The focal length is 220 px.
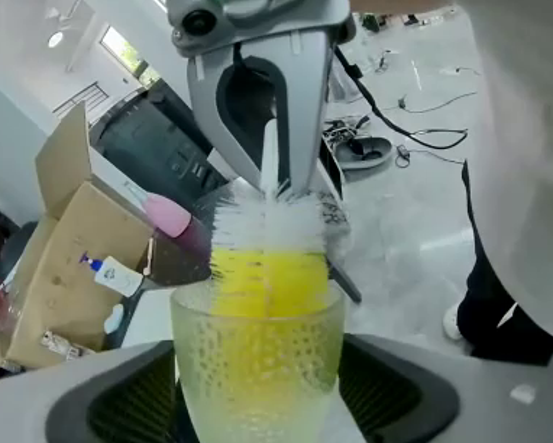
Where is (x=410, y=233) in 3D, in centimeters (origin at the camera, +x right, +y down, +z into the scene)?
(72.7, 5.9, 110.6)

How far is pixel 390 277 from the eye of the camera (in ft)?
3.325

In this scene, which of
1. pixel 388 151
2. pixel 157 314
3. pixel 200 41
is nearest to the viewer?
pixel 200 41

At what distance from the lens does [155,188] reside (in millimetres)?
1107

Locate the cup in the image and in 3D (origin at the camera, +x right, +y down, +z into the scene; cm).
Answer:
[259, 377], at (-0.6, 6.5, 7.8)

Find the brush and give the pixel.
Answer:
[274,249]

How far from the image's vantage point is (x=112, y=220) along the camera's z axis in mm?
552

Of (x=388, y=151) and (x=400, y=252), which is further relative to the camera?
(x=388, y=151)

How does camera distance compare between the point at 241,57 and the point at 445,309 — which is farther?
the point at 445,309

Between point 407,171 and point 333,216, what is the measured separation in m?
0.644

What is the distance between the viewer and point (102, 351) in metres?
0.435

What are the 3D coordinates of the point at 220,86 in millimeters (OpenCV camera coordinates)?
(-33, -84, 121)

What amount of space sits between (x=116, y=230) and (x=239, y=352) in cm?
67.3

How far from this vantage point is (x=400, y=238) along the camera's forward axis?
44.06 inches

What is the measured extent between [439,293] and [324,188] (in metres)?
0.736

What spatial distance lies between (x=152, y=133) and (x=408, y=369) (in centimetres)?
141.1

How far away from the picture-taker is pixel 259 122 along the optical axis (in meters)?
0.150

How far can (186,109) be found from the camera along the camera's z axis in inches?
53.42

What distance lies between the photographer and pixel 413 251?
104.2cm
